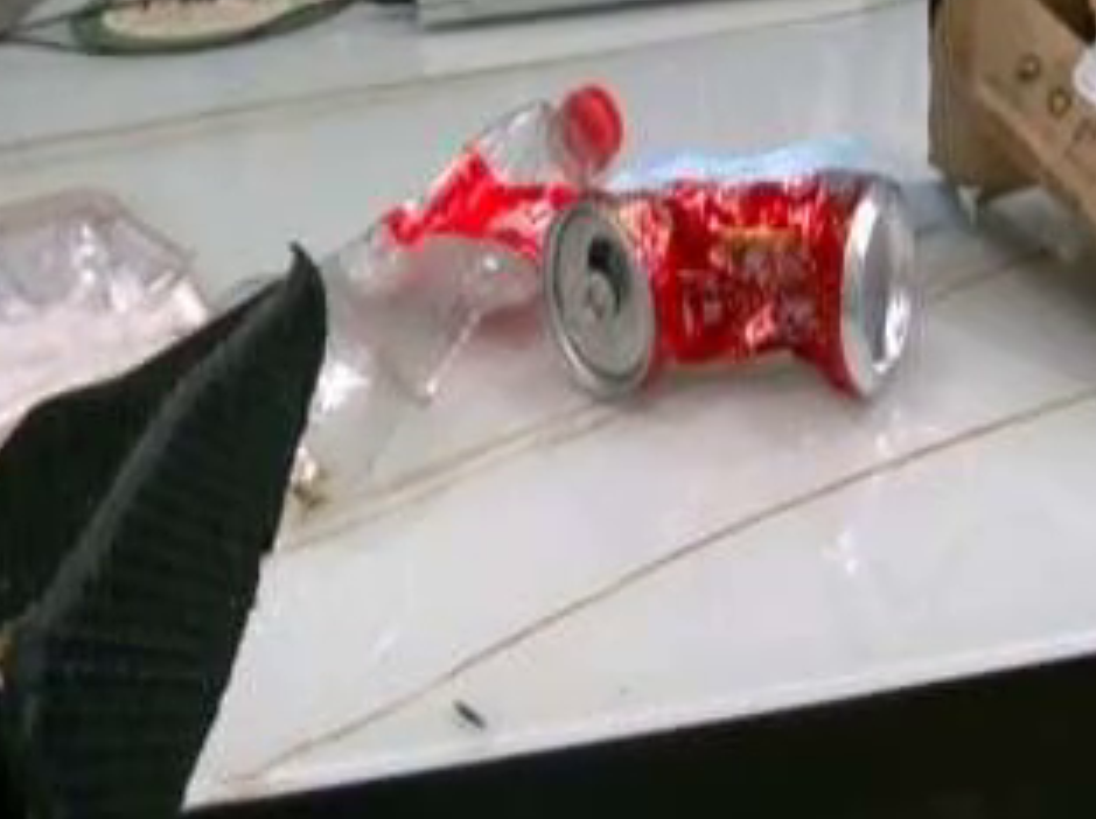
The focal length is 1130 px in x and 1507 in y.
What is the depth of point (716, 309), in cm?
40.5
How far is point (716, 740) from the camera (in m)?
0.293
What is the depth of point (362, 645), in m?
0.316
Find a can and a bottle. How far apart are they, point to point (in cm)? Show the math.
Can: pixel (698, 271), depth ≈ 39.9 cm
Bottle: pixel (449, 260), depth ≈ 42.1 cm
Difference across the image ≈ 9.3 cm
Depth difference = 42.1 - 39.9 = 2.2 cm
Straight-line distance = √(difference across the image² + depth difference²) = √(9.3² + 2.2²) = 9.6 cm
